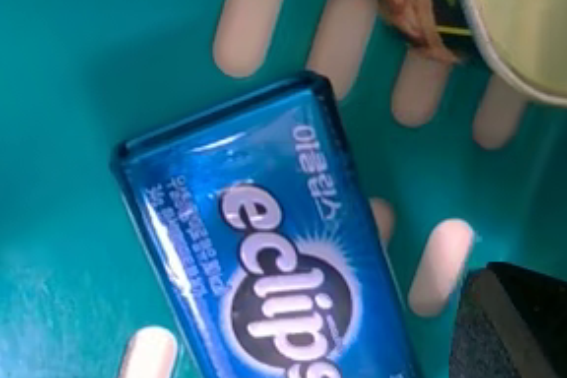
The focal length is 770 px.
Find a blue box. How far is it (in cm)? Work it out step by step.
Location: (249, 205)
Edge pixels: (186, 340), (386, 263)
Size in pixels = √((386 - 186)² + (340 - 263)²) = 214 px
Actual size ≈ 3.8 cm
Distance from the camera = focal length · actual size / size in pixels = 770 · 3.8 / 214 = 13.7 cm
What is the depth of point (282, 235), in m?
0.131
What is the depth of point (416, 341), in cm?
16.6
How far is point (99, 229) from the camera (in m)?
0.150
